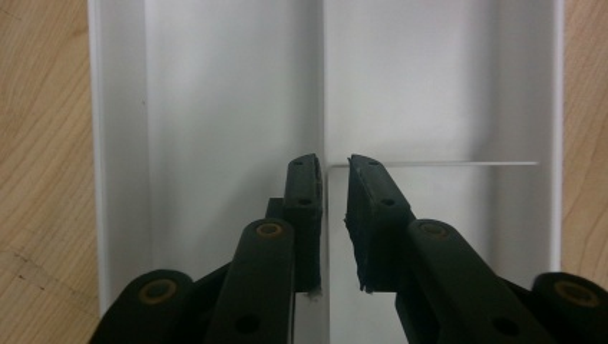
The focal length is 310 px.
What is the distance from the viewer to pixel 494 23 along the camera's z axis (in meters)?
0.142

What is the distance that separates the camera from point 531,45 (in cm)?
13.5

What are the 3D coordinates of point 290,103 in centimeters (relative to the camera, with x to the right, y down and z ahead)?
(-0.6, -3.1, 14.3)

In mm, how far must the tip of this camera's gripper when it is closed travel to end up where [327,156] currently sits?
32

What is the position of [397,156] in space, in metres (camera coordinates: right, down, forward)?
(0.045, -0.007, 0.150)

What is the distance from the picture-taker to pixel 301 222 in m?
0.079

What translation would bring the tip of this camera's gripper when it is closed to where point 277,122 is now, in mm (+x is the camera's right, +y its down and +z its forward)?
(-22, -30, 30)

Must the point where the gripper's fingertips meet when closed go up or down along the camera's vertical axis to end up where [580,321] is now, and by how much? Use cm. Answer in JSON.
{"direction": "down", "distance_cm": 1.7}

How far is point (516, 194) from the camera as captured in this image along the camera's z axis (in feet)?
0.474

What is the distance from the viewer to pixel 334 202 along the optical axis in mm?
141

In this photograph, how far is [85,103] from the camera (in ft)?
0.459

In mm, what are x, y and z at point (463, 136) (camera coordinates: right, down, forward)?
(76, -17, 148)

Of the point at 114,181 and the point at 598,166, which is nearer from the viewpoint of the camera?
the point at 114,181

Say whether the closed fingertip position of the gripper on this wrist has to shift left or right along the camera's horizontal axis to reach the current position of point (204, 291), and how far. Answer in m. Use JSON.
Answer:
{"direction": "left", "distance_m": 0.030}

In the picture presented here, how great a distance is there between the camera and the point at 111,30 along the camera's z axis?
0.127 meters

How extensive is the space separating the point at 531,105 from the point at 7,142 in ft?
0.774

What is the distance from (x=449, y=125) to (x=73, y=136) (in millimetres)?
174

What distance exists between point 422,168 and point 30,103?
0.603 feet

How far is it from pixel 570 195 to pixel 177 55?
0.641 feet

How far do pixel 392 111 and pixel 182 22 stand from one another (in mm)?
103

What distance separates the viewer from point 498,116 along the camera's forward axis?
0.482ft

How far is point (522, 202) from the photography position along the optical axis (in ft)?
0.468

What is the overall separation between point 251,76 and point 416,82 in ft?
0.251

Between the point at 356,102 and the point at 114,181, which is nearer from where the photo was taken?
the point at 114,181
